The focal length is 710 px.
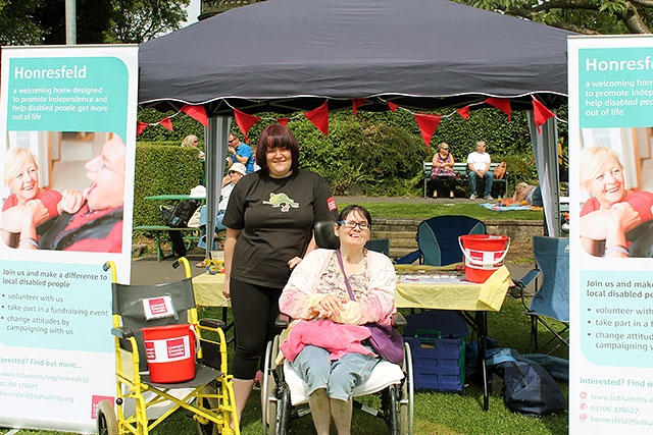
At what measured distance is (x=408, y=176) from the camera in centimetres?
1664

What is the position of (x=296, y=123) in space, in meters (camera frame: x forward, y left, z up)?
(17.00, 0.72, 2.24)

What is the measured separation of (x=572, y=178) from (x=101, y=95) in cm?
271

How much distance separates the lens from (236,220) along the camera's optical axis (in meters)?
4.11

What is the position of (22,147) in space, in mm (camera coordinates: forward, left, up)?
(4281, 1825, 423)

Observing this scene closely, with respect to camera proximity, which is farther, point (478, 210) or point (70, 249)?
point (478, 210)

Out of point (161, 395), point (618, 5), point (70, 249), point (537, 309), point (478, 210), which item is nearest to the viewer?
point (161, 395)

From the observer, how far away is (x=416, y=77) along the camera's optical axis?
456 centimetres

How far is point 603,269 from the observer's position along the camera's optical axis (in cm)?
372

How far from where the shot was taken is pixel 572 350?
372 cm

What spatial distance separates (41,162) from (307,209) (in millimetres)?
1645

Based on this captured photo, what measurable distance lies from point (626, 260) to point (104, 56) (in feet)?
10.3

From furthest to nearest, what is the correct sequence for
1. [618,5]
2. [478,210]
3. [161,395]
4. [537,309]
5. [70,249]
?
[478,210] → [618,5] → [537,309] → [70,249] → [161,395]

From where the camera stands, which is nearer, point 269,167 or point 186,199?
point 269,167

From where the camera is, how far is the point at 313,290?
12.6ft

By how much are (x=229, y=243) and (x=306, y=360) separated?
93 centimetres

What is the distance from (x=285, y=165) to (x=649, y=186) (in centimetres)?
195

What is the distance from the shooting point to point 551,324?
6.81m

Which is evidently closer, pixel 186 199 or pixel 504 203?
pixel 186 199

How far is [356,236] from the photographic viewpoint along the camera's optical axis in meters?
3.87

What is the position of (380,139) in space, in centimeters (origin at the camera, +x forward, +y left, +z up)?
(1656, -125, 183)

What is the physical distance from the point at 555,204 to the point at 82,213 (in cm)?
440

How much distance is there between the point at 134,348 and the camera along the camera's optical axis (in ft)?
11.2
